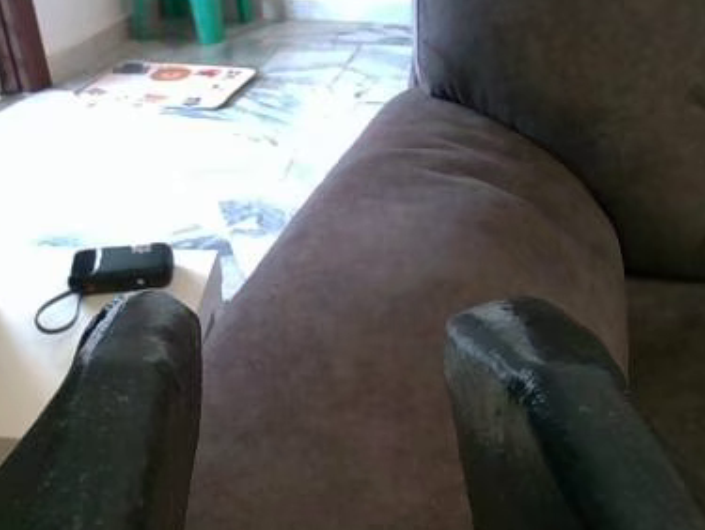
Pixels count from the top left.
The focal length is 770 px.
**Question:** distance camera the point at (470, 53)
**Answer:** Roughly 76.6 centimeters

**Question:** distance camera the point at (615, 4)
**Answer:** Roughly 72.2 centimeters

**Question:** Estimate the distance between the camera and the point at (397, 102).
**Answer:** Roughly 83.7 centimeters

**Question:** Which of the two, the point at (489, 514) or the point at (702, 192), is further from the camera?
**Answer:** The point at (702, 192)

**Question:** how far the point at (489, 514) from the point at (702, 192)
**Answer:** Roughly 72.3 centimeters

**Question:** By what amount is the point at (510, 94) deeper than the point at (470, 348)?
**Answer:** Roughly 66.4 centimeters

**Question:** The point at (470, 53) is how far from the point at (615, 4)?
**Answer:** Roughly 13.3 centimeters

